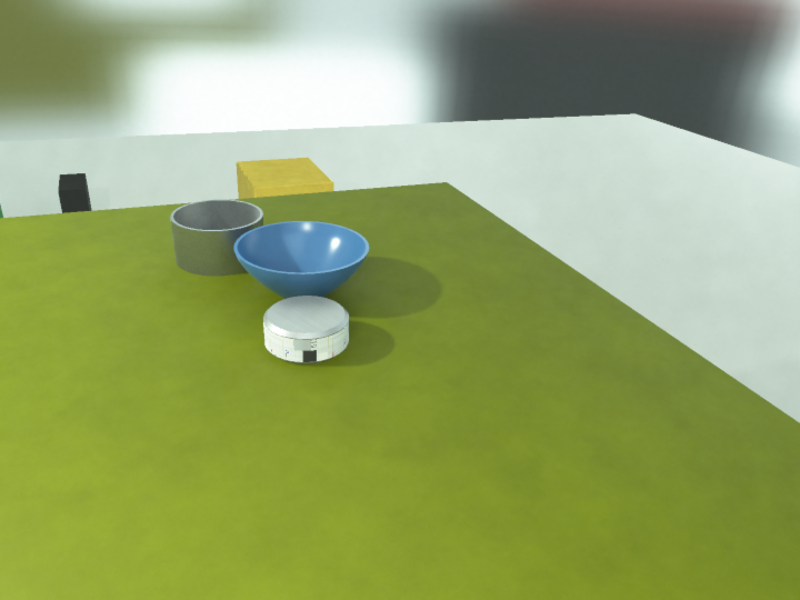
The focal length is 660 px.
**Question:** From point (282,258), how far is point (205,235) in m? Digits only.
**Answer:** 0.094

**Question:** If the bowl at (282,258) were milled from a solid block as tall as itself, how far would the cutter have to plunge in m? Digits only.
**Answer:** 0.054

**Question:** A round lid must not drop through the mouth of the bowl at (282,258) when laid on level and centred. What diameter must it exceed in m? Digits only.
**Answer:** 0.145

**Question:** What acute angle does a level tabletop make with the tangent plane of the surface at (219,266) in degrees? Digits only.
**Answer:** 90

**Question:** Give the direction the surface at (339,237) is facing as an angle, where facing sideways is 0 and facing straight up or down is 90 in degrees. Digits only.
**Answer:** 28

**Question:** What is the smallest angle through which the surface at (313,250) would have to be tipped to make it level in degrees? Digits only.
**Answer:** 49

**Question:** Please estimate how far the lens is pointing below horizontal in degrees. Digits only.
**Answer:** 28

